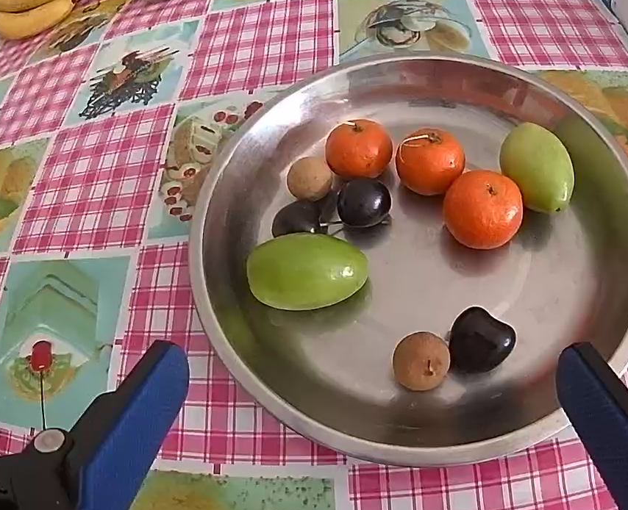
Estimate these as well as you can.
Input: How far is the spot at pixel (335,371) from where the picture was taken? A rough figure will do.
Output: approx. 21 cm
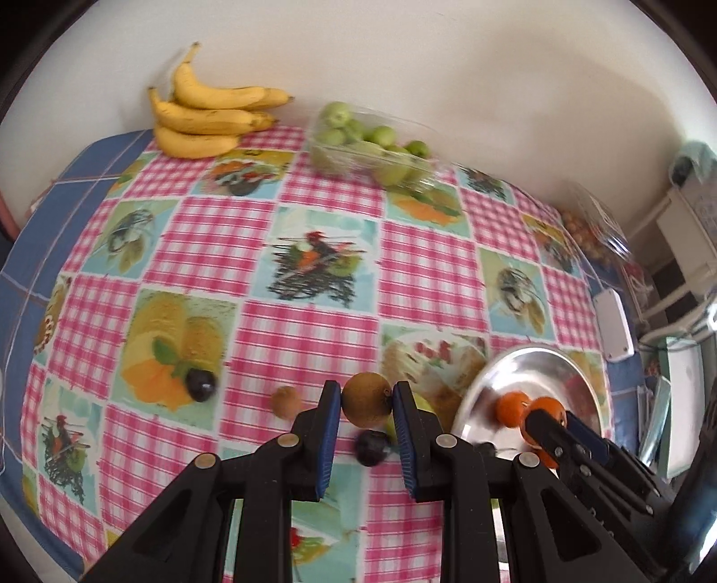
Input: How far is the spot at pixel (283,215) from where the picture was taken? A rough figure will do.
Output: approx. 28 cm
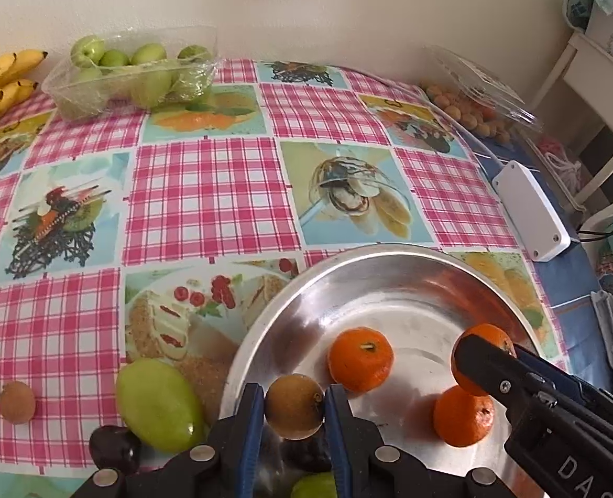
Input: How far is the spot at pixel (326,108) from where the picture was taken? A rough figure will do.
Output: approx. 34 cm
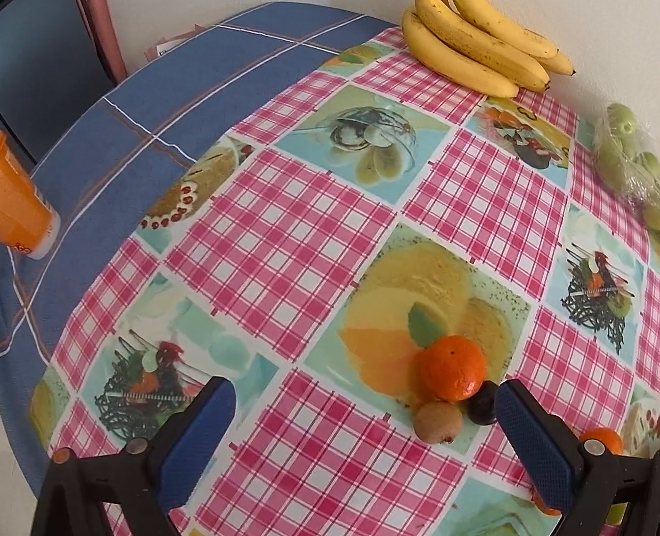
Input: How far is the spot at pixel (531,144) from where the picture was taken? A rough figure will do.
Output: approx. 25 cm
